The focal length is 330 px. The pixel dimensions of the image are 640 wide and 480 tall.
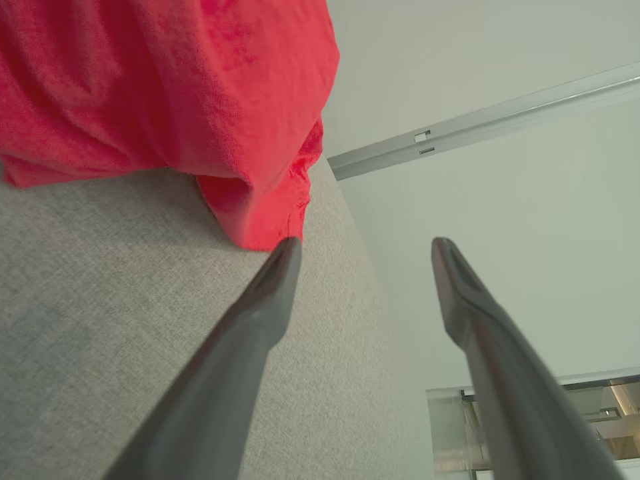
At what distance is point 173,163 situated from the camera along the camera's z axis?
133 millimetres

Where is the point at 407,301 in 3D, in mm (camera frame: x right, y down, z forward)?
(275, 192, 1008)

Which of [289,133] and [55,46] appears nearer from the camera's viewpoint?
[55,46]

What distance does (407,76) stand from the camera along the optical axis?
0.63 m

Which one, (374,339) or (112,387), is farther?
(374,339)

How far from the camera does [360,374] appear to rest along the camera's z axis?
359mm

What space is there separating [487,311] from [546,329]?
3.776 ft

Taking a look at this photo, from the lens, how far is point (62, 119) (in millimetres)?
114

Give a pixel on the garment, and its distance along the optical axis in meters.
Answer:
(150,93), 0.110 meters

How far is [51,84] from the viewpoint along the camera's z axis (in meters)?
0.10

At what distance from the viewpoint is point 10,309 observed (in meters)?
0.12

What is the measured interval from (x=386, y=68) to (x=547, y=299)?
0.80 metres

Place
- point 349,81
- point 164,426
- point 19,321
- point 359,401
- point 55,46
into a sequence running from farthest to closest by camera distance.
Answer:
point 349,81 > point 359,401 > point 19,321 > point 55,46 > point 164,426

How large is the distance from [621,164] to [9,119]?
94.0 cm

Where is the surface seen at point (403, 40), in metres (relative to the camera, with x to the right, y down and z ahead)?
(0.158, -0.382, 0.592)

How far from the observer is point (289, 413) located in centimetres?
24.1

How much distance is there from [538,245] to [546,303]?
0.751 ft

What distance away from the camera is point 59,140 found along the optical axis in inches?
4.56
